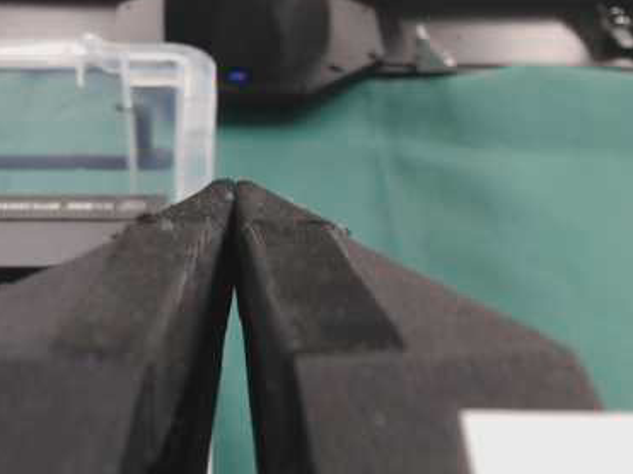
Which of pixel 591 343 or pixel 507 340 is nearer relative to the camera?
pixel 507 340

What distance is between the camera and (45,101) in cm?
52.4

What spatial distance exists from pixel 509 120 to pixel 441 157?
0.075 metres

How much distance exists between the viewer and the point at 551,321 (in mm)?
124

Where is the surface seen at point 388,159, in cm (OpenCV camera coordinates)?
(4.5, -4.9, 68.6)

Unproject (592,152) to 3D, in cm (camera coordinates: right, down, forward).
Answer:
(17.6, -5.4, 70.9)

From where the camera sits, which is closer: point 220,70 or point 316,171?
point 316,171

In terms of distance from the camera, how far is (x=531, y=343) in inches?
2.66

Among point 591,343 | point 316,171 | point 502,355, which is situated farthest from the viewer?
point 316,171

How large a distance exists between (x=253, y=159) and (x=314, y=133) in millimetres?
54

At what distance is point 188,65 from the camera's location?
48.8 cm

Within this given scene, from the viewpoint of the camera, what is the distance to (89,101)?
1.711ft

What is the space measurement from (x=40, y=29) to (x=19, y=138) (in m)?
0.343

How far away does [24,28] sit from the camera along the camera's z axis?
852mm

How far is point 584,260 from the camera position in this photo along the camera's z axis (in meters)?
0.123

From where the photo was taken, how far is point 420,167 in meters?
0.679

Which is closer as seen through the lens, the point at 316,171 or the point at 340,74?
the point at 316,171

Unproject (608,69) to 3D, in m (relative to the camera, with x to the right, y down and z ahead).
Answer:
(0.216, -0.125, 0.822)

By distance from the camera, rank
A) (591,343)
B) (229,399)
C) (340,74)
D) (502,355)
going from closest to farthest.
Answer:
(502,355)
(591,343)
(229,399)
(340,74)

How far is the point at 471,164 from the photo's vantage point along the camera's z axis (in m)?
0.687

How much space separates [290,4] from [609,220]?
27.0cm

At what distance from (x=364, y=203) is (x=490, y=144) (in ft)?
0.373
